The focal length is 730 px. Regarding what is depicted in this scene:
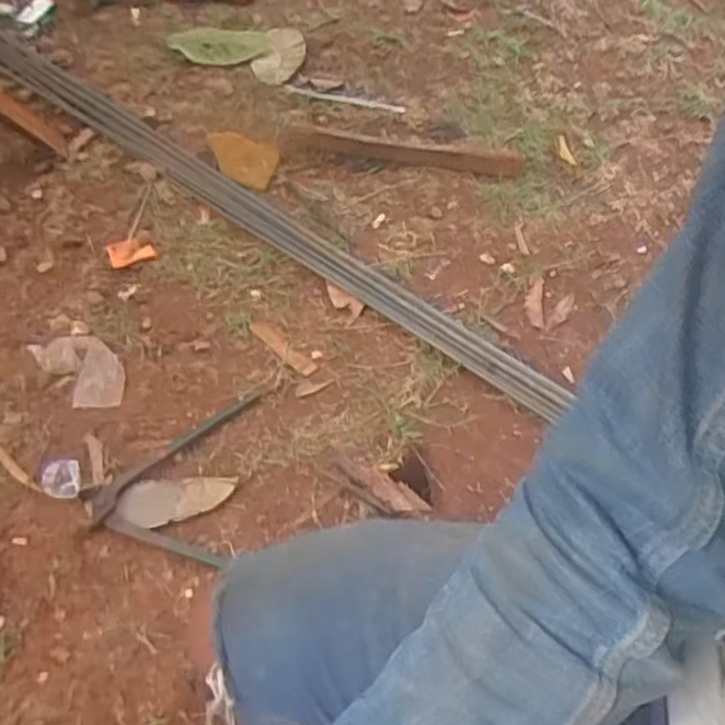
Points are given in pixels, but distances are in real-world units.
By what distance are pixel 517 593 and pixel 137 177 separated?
1141 millimetres

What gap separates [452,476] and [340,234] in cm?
42.5

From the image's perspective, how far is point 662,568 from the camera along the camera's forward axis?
0.295 meters

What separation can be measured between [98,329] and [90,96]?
800 mm

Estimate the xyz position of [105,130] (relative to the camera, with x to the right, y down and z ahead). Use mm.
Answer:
(-499, -450, 1410)

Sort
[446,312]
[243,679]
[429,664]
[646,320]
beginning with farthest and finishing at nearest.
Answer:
[446,312], [243,679], [429,664], [646,320]

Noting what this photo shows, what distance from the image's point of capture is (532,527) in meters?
0.319

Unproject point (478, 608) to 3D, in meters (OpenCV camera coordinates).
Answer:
(0.050, 0.106, 0.314)

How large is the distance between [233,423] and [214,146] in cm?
62.1

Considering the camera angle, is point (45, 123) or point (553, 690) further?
point (45, 123)

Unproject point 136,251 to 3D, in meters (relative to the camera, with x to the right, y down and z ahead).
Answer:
(-0.346, -0.170, 1.111)

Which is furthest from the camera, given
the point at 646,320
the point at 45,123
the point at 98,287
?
the point at 45,123

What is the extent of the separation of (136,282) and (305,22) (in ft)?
2.894

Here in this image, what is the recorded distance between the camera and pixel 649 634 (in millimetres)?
283

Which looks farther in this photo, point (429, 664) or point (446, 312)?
point (446, 312)

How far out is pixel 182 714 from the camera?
667 millimetres

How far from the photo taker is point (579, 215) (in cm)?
105.9

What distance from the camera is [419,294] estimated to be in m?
0.976

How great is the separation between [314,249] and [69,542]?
51.2 cm

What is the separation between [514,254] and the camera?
1.016 meters

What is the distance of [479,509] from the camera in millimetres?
777

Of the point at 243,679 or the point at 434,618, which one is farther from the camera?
the point at 243,679

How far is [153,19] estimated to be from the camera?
192.8 centimetres
